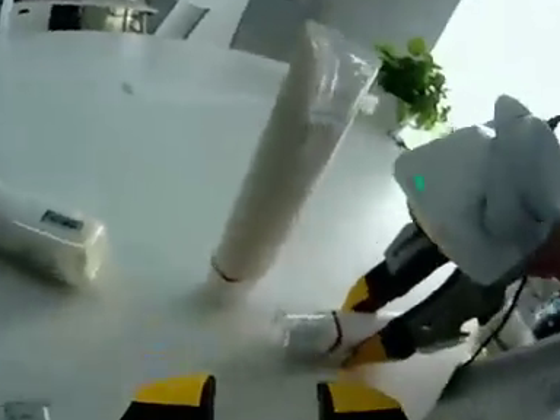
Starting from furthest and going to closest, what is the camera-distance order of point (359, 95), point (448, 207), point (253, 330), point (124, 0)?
point (124, 0) → point (253, 330) → point (359, 95) → point (448, 207)

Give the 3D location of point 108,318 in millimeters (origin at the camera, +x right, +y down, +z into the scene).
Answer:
(-109, 67, 166)

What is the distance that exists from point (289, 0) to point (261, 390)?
3.86 metres

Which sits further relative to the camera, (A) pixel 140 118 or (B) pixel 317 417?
(A) pixel 140 118

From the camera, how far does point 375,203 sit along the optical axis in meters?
0.47

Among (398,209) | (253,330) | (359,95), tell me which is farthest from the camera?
(398,209)

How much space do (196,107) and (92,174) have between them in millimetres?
264

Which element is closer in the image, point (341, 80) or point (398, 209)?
point (341, 80)

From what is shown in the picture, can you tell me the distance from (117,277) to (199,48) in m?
0.95

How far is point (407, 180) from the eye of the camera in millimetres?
130

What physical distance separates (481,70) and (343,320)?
264.5 cm

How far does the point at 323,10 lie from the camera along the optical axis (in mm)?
2828

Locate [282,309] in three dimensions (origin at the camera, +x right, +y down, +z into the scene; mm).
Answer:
(2, 78, 235)

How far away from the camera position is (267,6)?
10.584ft

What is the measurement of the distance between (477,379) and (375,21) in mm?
3132

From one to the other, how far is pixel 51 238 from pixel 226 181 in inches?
8.40

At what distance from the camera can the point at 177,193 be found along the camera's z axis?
0.29 m

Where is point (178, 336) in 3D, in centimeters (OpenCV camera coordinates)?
(-6.6, 8.1, 18.1)

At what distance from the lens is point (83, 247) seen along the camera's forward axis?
157 millimetres

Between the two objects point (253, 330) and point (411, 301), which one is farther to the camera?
point (411, 301)

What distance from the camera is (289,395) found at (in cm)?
17.8

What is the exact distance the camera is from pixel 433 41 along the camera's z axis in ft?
7.17

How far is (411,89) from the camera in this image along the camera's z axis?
0.97 meters
